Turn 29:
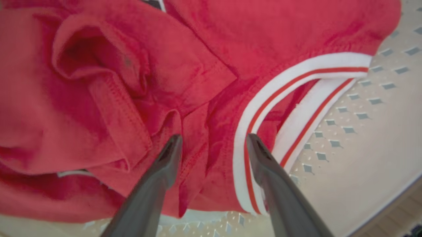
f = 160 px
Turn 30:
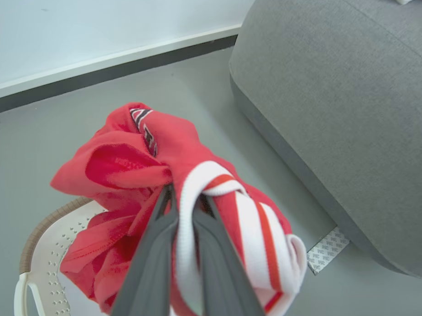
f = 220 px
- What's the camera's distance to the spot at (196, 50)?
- Approx. 70.0 centimetres
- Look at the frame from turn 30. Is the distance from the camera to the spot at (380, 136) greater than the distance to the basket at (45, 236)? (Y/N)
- Y
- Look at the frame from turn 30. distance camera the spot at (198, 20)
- Approx. 62.8 centimetres
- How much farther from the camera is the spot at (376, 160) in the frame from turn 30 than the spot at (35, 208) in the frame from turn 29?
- 25.2 centimetres
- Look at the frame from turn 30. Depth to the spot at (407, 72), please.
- Approx. 30.2 centimetres
